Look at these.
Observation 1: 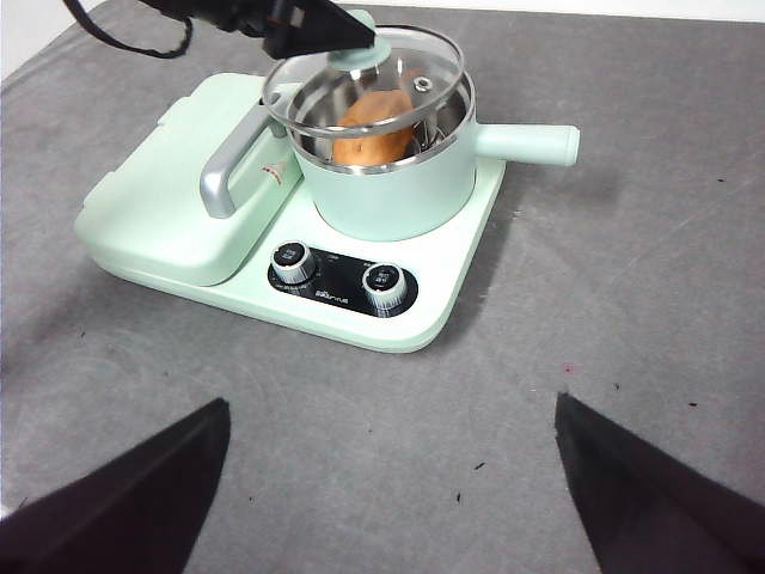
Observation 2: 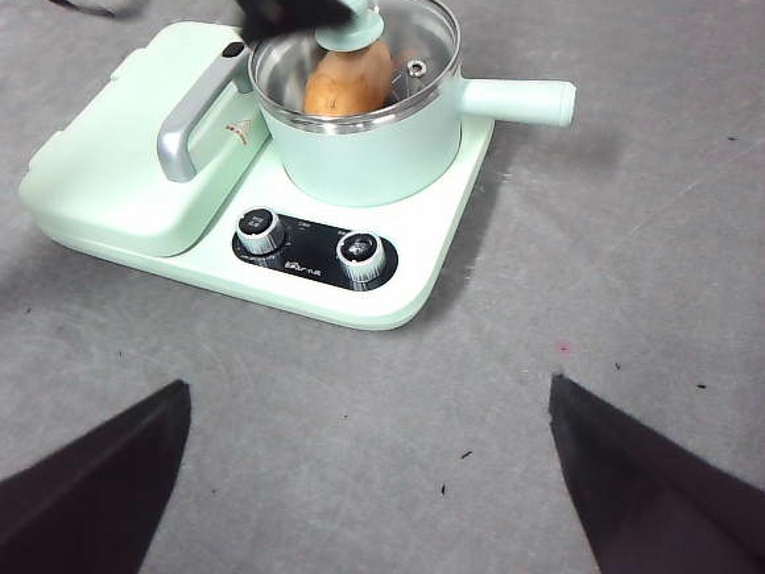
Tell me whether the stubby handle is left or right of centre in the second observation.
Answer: right
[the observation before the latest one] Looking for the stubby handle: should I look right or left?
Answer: right
